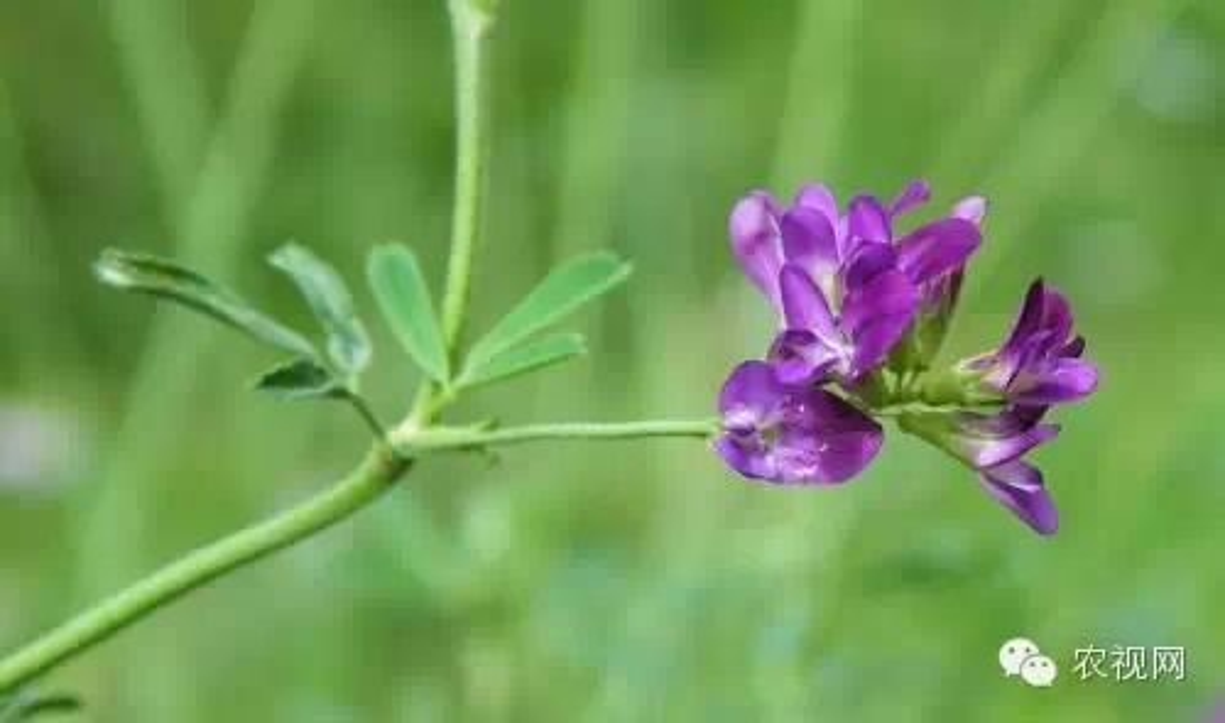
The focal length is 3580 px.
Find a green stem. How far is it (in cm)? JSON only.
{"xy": [542, 432], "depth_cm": 22.8}
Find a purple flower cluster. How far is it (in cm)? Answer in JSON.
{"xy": [888, 349], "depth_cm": 22.6}
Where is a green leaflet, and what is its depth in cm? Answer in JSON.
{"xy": [194, 295], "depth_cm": 24.5}
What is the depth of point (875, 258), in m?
0.226
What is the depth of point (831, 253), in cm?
23.3
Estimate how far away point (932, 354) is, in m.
0.231
